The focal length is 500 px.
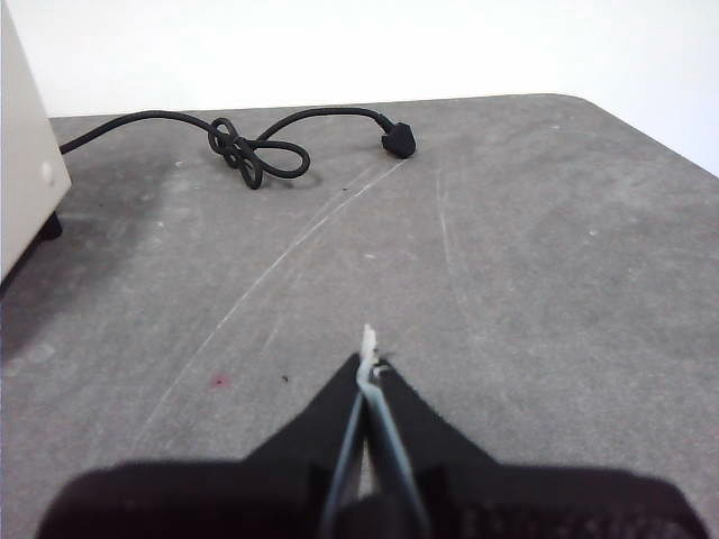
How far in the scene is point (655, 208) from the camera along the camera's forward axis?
426 millimetres

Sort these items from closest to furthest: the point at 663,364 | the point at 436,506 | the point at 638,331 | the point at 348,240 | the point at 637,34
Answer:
the point at 436,506 → the point at 663,364 → the point at 638,331 → the point at 348,240 → the point at 637,34

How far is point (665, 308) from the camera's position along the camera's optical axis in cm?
31.7

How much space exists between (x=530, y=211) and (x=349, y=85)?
35.5cm

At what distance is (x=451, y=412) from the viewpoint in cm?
25.2

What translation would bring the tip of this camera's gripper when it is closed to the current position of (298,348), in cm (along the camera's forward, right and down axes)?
(15.7, -4.0, 2.1)

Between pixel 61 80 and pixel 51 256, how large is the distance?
0.372 metres

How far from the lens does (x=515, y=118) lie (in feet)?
2.053

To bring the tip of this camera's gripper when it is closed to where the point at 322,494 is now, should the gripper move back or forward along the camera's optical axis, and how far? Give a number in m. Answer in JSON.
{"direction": "back", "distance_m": 0.065}

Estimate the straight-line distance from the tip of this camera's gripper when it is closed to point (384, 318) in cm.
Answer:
17.9

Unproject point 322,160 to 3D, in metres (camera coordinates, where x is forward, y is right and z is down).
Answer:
(0.523, -0.047, -0.112)

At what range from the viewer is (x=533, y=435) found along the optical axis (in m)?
0.240

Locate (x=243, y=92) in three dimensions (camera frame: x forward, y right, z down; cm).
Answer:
(66.3, -16.3, -22.9)

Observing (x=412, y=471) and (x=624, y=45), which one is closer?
(x=412, y=471)

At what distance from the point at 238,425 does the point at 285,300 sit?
0.325ft

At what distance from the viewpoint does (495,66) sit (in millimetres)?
678

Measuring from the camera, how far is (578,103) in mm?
677

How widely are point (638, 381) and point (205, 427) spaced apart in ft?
0.730

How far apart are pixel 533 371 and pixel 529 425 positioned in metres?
0.037

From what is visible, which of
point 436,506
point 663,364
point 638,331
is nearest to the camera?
point 436,506

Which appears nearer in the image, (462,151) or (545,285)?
(545,285)

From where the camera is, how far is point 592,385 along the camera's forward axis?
0.265 m

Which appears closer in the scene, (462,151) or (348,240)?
(348,240)

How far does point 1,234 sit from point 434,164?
363 millimetres

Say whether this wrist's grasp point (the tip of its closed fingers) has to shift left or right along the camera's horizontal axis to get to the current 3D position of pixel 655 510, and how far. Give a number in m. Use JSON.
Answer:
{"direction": "right", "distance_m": 0.030}

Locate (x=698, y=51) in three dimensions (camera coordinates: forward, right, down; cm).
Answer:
(69.3, 45.1, -29.7)

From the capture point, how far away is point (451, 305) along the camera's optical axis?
321 mm
